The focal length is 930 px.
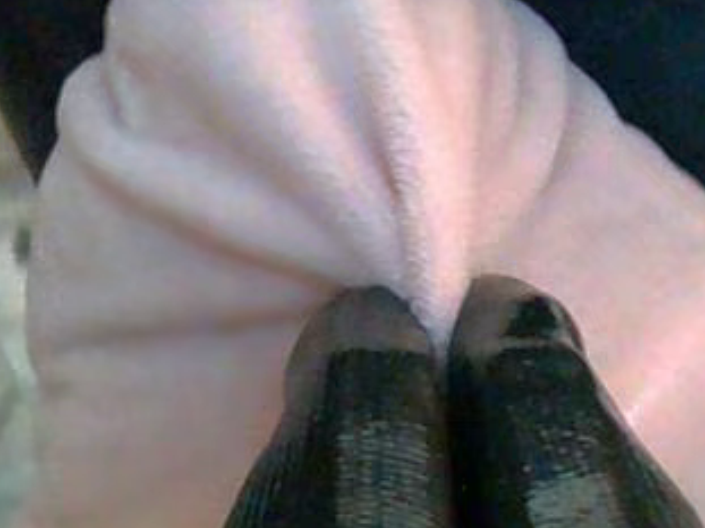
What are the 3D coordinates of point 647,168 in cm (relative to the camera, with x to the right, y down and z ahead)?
(5.0, -1.6, 15.4)

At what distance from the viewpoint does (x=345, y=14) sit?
0.111 metres

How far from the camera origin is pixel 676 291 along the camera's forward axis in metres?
0.125

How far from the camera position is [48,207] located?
13.8 centimetres

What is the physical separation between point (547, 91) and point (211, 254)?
61 mm

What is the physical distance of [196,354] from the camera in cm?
12.1

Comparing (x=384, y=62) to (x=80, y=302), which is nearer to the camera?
(x=384, y=62)

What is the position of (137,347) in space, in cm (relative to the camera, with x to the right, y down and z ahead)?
(-3.0, 1.2, 12.7)

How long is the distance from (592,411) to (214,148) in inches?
2.47

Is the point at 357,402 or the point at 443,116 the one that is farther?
the point at 443,116

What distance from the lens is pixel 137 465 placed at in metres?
0.134

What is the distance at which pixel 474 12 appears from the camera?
13.1cm

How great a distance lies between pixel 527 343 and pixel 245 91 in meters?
0.050

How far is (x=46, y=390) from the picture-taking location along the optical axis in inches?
5.64

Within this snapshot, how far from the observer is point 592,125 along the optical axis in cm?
15.1

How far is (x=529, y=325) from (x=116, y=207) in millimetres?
64

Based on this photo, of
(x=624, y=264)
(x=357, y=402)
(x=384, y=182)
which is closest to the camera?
(x=357, y=402)

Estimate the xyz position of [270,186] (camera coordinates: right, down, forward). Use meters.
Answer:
(-0.009, -0.009, 0.106)

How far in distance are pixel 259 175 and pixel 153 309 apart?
1.08 inches

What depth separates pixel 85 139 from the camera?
0.420 feet

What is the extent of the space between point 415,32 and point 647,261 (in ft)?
0.157

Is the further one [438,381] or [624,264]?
[624,264]

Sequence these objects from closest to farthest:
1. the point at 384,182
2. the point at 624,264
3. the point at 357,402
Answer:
the point at 357,402
the point at 384,182
the point at 624,264
